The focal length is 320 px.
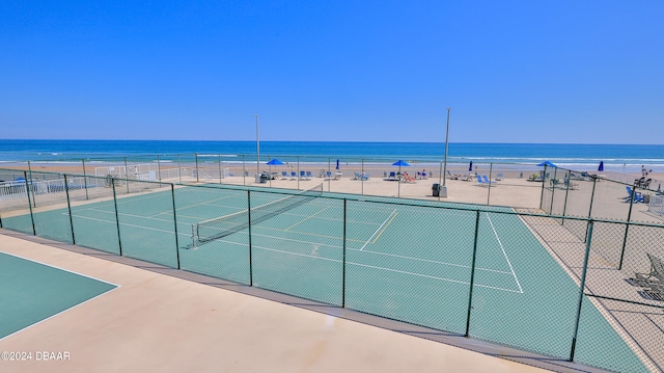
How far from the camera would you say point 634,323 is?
24.1ft

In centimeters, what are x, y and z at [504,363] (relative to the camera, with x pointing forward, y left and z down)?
(562, -302, 308)

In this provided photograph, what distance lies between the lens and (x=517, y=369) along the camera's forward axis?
5.47m

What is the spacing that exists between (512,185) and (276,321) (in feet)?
99.8

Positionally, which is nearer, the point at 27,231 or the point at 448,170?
the point at 27,231

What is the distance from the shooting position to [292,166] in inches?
2029

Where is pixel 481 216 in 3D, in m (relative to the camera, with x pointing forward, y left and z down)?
(18.12, -8.45, 1.70)

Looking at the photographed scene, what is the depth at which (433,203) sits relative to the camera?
22.0 meters

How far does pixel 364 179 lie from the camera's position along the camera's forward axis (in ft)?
114

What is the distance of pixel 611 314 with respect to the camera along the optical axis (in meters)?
7.79

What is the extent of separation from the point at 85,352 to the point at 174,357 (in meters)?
1.67

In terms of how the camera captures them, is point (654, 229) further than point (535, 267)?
Yes

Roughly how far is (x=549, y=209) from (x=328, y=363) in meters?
18.1

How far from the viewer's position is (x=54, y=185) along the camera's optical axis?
2183 centimetres

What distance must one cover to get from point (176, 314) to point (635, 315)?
35.0ft

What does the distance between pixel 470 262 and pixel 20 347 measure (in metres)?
11.7

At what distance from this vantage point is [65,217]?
16.0 meters

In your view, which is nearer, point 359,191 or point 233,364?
point 233,364

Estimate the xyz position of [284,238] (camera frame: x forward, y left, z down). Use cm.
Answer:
(1353, 199, 218)

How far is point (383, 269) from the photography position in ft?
34.0

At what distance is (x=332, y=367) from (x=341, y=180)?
96.2ft

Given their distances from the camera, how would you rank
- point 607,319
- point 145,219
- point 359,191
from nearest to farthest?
point 607,319 < point 145,219 < point 359,191

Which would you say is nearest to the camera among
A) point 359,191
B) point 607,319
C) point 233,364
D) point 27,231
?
point 233,364
